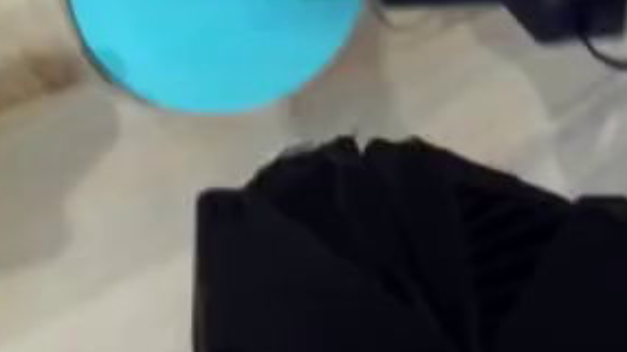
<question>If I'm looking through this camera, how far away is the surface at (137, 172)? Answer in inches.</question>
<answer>13.2 inches</answer>
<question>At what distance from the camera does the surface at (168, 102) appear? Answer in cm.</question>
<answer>32.1 centimetres</answer>
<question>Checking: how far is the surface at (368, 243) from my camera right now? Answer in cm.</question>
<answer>16.7 centimetres</answer>
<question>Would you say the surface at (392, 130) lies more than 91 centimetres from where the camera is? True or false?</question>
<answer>False</answer>
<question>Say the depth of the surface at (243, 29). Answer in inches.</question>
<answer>12.4 inches</answer>
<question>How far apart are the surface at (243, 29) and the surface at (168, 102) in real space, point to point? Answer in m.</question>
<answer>0.042 metres</answer>
